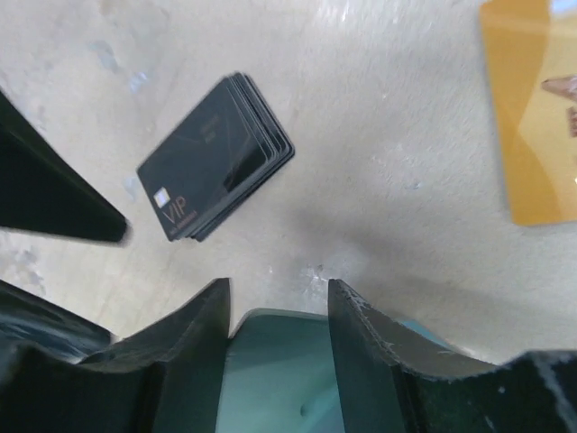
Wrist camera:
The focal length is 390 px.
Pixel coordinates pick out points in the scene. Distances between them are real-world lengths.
Question: Distance between the point at (370, 66) and the point at (131, 227) please
Answer: Approximately 18.8 cm

Question: How far back from the lens is the point at (27, 280)?
Answer: Approximately 34.6 cm

Question: How far into the scene is the point at (208, 194), counting from the camera?
Answer: Approximately 22.0 cm

Question: What's the depth to the point at (449, 152)?
Answer: Approximately 16.7 cm

Question: Is it the case that the point at (457, 154) lies farther from the camera than the point at (131, 227)? Yes or no?
Answer: No

